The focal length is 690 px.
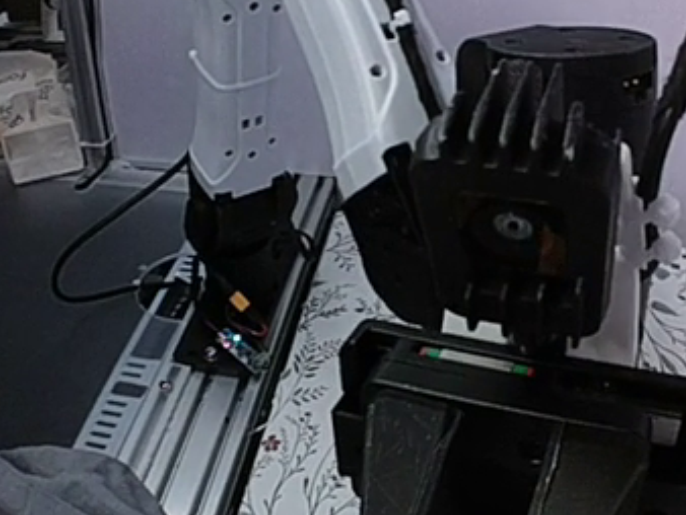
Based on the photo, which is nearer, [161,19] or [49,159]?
[161,19]

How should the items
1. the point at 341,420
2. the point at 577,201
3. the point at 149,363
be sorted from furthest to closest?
1. the point at 149,363
2. the point at 341,420
3. the point at 577,201

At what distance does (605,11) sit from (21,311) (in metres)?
0.645

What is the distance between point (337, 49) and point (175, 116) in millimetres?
537

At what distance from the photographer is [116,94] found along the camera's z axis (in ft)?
2.577

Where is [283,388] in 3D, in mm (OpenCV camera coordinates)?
(-49, 106, 557)

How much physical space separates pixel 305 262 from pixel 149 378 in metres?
0.203

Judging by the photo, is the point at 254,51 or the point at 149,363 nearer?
the point at 254,51

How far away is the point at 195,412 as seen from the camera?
1.744ft

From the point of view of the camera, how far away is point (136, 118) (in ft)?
2.624

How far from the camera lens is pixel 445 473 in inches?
5.81

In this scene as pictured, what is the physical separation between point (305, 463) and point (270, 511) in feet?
0.160

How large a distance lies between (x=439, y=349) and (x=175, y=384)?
1.375ft

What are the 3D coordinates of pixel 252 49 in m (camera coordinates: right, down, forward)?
(-0.059, -0.132, 0.426)

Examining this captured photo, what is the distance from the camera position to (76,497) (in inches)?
15.28

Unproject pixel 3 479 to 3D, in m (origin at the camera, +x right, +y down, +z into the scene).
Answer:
(-0.218, 0.143, 0.393)

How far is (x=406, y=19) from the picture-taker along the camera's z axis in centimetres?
30.0

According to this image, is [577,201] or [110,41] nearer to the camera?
[577,201]

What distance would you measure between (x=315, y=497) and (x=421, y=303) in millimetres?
251

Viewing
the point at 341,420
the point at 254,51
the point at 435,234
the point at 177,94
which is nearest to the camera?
the point at 435,234

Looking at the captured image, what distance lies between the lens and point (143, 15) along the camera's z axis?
718 millimetres

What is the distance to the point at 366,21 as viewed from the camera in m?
0.292

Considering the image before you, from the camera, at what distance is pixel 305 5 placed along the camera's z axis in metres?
0.303
